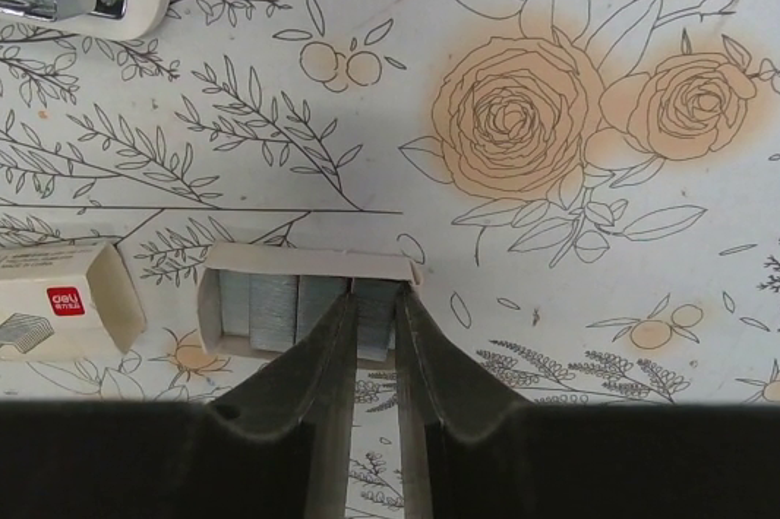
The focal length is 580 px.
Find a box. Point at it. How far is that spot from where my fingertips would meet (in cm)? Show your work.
Where the fingertips would meet: pixel (375, 307), depth ≈ 14.9 cm
Box: pixel (40, 303), depth ≈ 14.7 cm
Ahead = object depth − fingertip depth = 14.7 − 14.9 = -0.2 cm
Right of the fingertips ≈ -8.7 cm
Down from the fingertips ≈ -0.1 cm
Distance = √(ahead² + right² + down²) = √((-0.2)² + (-8.7)² + (-0.1)²) = 8.7 cm
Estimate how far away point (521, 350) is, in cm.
17.0
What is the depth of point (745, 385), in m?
0.171
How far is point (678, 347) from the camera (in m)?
0.166
